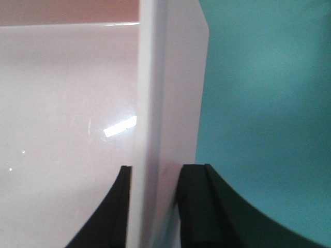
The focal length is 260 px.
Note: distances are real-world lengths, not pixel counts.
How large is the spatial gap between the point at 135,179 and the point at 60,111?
13.5cm

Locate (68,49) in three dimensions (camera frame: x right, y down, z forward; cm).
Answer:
(-7.3, -4.9, 19.2)

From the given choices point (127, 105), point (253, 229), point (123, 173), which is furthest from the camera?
point (127, 105)

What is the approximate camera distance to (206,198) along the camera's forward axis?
0.292 ft

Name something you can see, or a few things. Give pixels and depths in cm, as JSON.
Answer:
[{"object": "bin", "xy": [62, 103], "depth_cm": 19.2}]

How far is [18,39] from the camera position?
0.201 metres

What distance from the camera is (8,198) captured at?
0.634 ft

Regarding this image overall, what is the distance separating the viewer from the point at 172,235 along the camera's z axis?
0.367 feet

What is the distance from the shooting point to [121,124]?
0.610 feet

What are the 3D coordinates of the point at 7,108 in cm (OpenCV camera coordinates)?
(-12.2, -0.6, 20.0)

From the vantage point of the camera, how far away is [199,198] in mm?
88

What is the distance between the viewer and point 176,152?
0.116 metres

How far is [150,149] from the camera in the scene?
80mm

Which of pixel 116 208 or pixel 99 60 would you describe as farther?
pixel 99 60

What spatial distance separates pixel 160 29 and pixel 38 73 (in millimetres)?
144

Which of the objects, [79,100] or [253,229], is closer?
[253,229]

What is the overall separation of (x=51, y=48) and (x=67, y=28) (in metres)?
0.019

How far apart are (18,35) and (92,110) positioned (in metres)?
0.086
